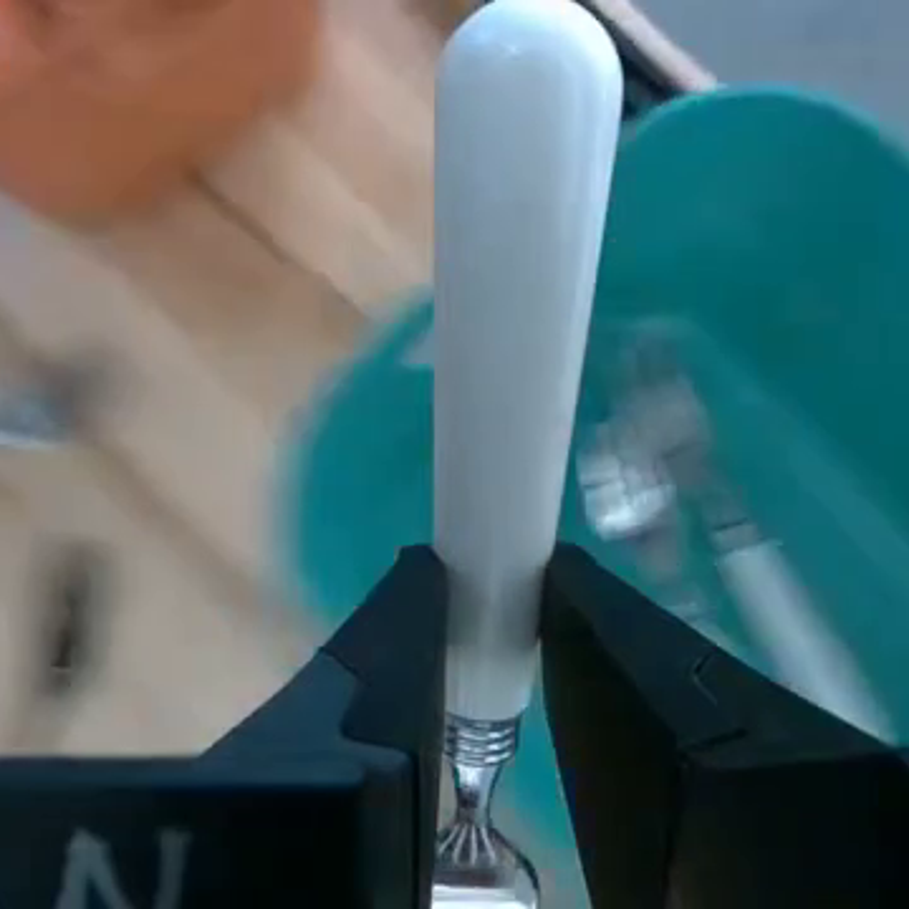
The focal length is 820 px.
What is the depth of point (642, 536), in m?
0.297
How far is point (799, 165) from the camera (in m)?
0.216
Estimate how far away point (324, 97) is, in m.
0.329
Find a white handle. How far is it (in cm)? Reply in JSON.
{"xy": [526, 102], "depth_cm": 7.2}
